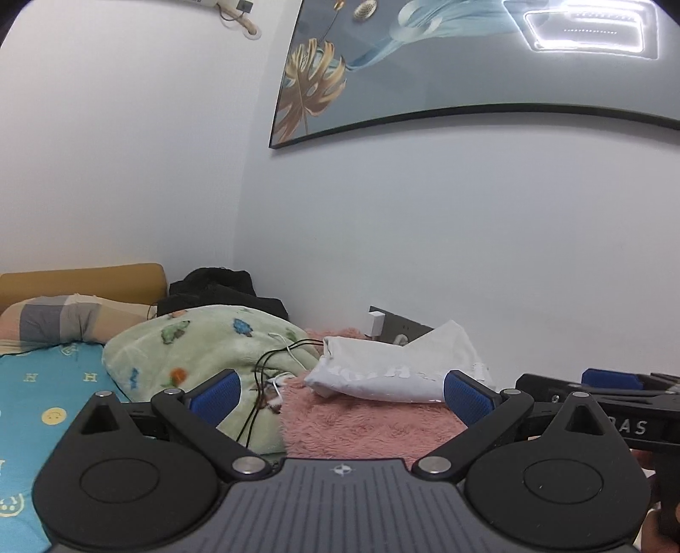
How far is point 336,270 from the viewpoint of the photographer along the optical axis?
96.5 centimetres

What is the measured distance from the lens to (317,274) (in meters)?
1.039

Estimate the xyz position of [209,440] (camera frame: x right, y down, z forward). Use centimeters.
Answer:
(-3.4, 3.5, 6.8)

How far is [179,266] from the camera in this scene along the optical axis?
138.7cm

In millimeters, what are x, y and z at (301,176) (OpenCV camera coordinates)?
(-160, -440, 1101)

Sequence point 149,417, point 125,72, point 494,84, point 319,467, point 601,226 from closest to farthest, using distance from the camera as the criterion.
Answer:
1. point 319,467
2. point 149,417
3. point 601,226
4. point 494,84
5. point 125,72

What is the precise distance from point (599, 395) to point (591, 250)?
0.476m

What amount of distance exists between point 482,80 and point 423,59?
0.200 meters

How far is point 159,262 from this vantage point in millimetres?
1312

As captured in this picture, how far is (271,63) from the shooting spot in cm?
131.2

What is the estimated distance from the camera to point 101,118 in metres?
0.928

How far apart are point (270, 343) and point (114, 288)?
35.20 inches

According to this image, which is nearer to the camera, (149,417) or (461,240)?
(149,417)

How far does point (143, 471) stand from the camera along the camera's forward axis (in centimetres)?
4.9

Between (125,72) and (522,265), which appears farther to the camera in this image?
(125,72)

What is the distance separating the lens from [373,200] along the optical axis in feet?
2.769

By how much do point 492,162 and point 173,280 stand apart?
55.57 inches
